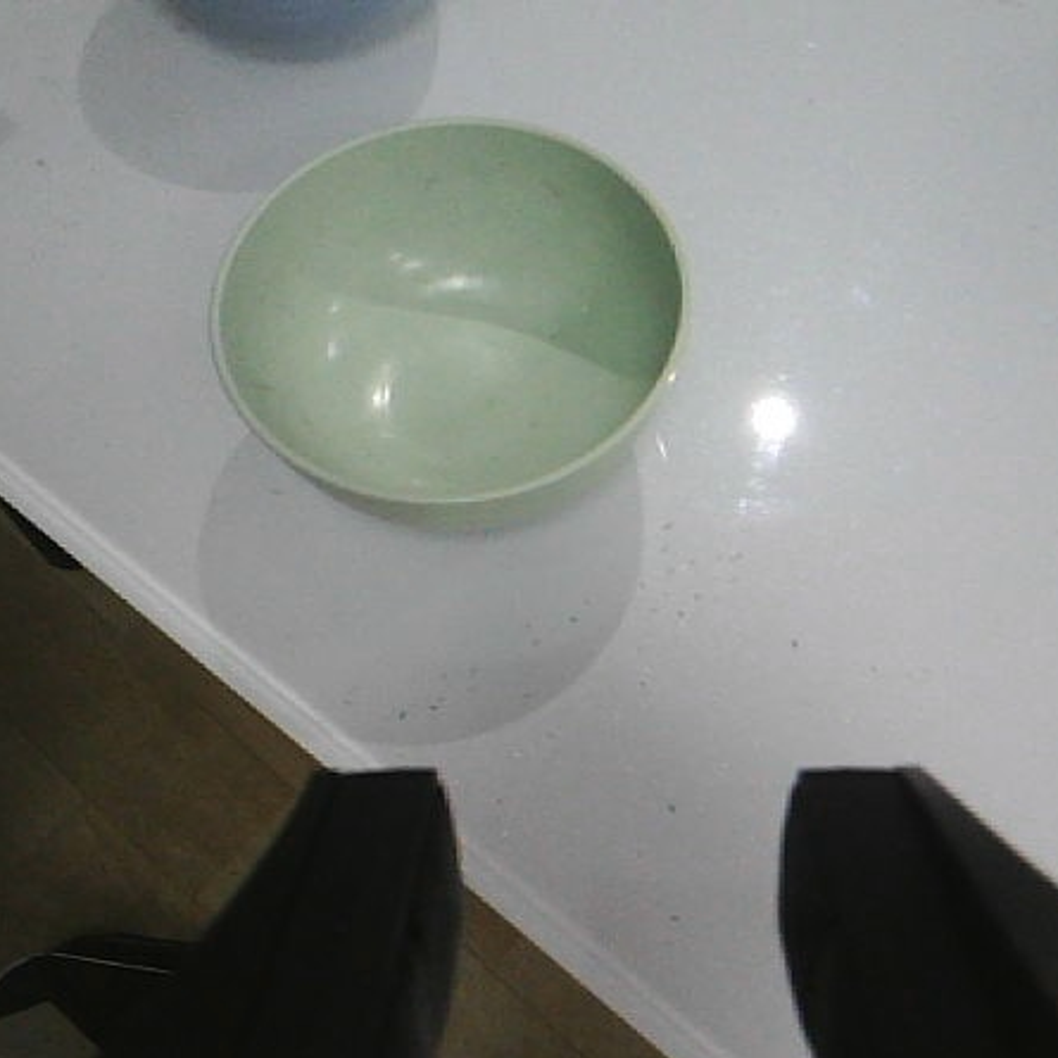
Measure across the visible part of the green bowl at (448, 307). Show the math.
True span ≈ 12.7 cm
Edges: (212, 313), (681, 313)
Span in pixels = 681 - 212 = 469 px
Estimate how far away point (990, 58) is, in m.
0.45
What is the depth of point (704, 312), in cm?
39.9
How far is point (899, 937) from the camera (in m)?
0.09
